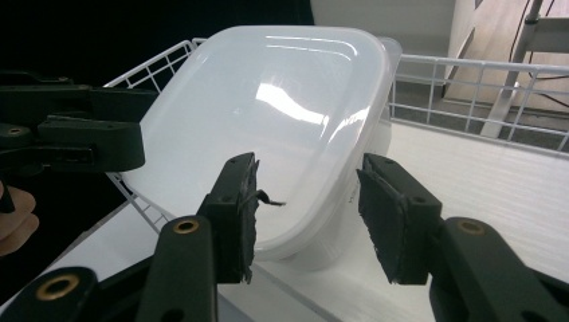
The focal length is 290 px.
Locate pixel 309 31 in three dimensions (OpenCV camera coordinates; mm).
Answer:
(19, -98, 222)

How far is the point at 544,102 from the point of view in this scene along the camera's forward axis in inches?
53.87

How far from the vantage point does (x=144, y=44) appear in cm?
105.8

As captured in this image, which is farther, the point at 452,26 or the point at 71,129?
the point at 452,26

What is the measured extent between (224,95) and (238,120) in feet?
0.093

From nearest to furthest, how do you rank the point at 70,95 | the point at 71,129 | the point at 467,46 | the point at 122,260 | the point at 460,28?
the point at 71,129, the point at 70,95, the point at 122,260, the point at 460,28, the point at 467,46

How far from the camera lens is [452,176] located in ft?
0.583

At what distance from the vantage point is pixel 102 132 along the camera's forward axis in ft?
0.410

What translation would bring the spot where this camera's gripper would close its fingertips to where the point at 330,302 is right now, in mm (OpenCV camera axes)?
(13, 61, 25)

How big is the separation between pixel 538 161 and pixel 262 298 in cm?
28.7

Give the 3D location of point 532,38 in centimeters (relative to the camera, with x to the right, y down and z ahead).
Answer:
(103.1, -50.9, 120.5)

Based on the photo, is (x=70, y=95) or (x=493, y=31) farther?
(x=493, y=31)

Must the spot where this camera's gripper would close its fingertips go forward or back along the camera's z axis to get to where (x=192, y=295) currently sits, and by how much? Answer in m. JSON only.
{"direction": "back", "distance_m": 0.065}

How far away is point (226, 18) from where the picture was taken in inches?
50.96

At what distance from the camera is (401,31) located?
1.478 meters

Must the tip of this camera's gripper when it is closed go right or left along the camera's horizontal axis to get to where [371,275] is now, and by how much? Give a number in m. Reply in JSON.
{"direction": "right", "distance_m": 0.034}

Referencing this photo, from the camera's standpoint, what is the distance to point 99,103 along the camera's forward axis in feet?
0.608

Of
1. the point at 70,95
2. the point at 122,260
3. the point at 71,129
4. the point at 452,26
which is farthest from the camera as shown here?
the point at 452,26

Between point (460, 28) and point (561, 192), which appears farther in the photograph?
point (460, 28)

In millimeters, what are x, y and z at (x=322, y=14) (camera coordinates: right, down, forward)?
(223, -843, 1670)

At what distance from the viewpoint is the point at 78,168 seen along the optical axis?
0.419 ft

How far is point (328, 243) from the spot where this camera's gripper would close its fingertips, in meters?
0.054

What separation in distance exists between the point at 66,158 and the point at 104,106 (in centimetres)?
7.4

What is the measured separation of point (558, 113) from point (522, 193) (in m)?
1.590

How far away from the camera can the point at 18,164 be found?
0.120 m

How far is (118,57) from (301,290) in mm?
1125

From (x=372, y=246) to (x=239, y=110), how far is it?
0.125m
